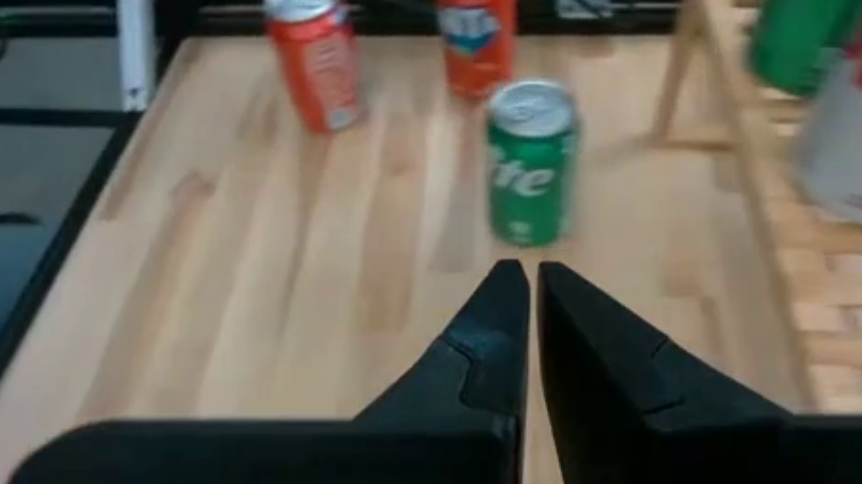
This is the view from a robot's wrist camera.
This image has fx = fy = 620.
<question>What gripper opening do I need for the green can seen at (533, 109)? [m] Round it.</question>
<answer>It measures about 0.05 meters.</answer>
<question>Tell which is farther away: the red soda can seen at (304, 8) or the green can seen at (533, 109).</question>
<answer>The red soda can, I'd say.</answer>
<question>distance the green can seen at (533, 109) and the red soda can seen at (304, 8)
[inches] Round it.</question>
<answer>Best guess: 8 inches.</answer>
